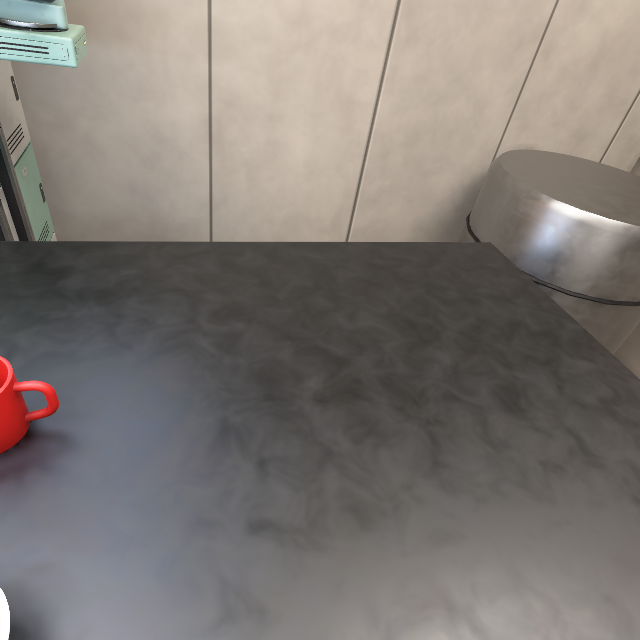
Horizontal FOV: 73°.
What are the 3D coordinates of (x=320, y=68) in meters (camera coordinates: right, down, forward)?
(0.002, -0.856, 1.454)

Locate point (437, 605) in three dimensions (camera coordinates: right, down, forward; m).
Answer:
(0.117, 0.285, 0.427)

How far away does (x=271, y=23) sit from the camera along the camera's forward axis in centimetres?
133.6

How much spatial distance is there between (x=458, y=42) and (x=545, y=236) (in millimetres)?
762

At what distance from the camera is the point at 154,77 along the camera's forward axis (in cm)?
134.6

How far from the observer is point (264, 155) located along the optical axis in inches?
62.69

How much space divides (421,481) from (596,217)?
117.8 cm

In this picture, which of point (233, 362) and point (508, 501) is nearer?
point (508, 501)

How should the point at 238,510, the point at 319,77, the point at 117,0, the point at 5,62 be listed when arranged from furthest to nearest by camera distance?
1. the point at 319,77
2. the point at 117,0
3. the point at 5,62
4. the point at 238,510

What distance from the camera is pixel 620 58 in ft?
5.639

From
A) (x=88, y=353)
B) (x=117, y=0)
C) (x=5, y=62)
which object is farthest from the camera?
(x=117, y=0)

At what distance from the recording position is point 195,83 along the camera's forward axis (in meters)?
1.385

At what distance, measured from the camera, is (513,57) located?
5.259ft

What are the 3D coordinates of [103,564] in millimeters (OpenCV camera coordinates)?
(-208, 235, 410)

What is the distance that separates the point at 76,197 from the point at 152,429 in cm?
130.9

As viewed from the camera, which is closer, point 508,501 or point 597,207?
point 508,501

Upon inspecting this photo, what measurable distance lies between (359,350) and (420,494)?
0.830ft

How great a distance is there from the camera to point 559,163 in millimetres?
1717

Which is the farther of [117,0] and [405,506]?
[117,0]

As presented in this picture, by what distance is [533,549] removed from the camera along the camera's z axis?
19.20 inches

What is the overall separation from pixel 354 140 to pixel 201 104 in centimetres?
57.3

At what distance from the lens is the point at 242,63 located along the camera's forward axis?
4.542 ft

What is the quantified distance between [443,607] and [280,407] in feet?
0.960
